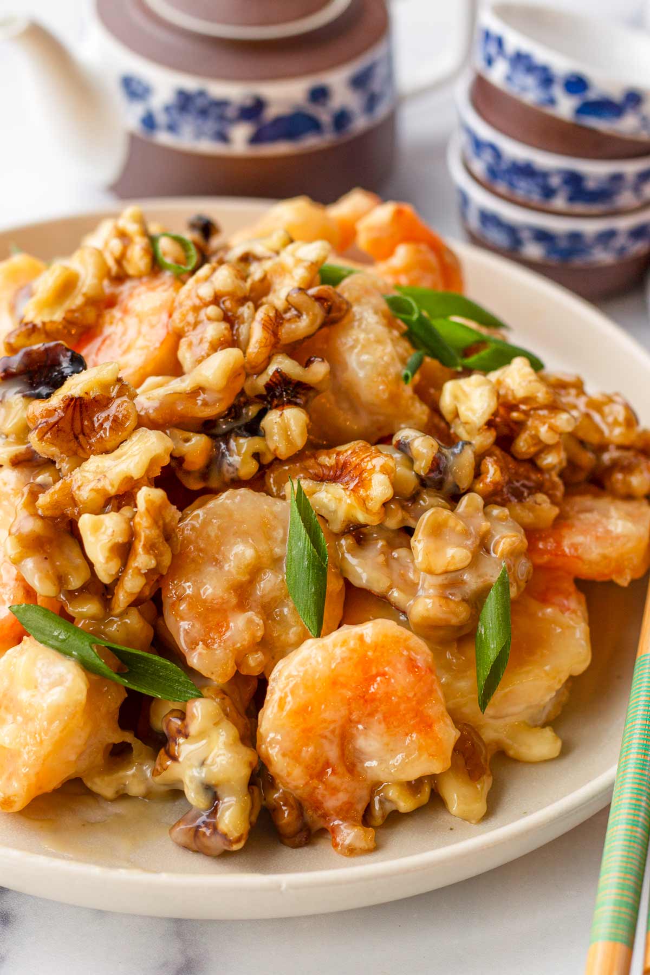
How long would the green onion slice at [89, 659] be if I held it up to a ruler? Answer: Probably 4.3 cm.
Would you mind estimating how wide the walnut half at [208, 777] is? Answer: I'd say 2.0 cm.
How far is the fried shrimp at [353, 723] to the walnut half at [208, 777]? Answer: About 3.2 cm, straight-line.
What's the minimum gripper opening that fits around the fried shrimp at [353, 723]? Answer: My estimate is 4.0 cm.
how far away is the walnut half at [208, 777] from the camera in this shot Answer: I'd say 32.0 cm.
